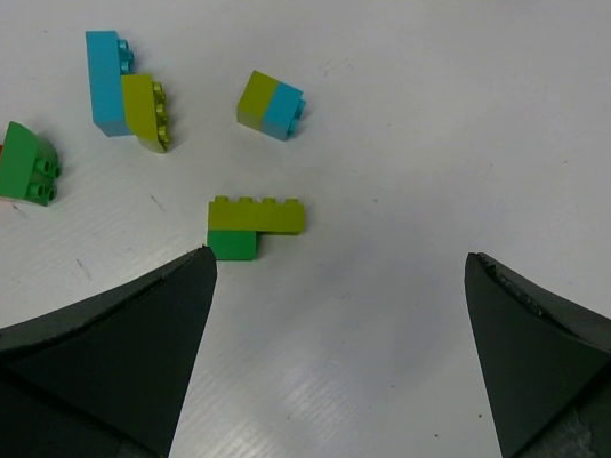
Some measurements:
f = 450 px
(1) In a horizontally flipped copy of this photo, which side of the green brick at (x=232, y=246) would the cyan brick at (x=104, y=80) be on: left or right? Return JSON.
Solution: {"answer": "right"}
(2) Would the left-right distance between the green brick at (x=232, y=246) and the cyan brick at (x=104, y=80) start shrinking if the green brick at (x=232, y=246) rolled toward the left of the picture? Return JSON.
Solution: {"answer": "yes"}
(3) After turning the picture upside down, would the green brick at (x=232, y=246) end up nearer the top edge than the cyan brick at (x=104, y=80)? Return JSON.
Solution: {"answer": "yes"}
